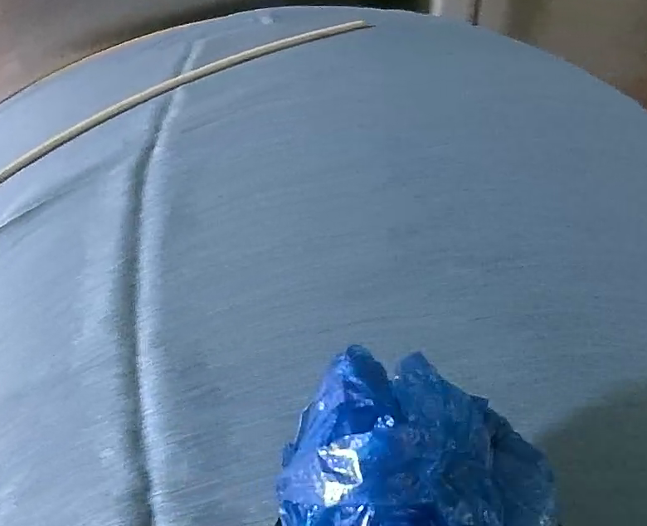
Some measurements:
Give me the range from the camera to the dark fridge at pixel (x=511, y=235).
I can't answer that: there isn't a dark fridge in the photo.
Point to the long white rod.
(x=124, y=106)
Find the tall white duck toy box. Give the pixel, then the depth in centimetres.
I'd need a view that shows the tall white duck toy box, and this one doesn't.
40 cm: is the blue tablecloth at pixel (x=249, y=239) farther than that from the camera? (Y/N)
N
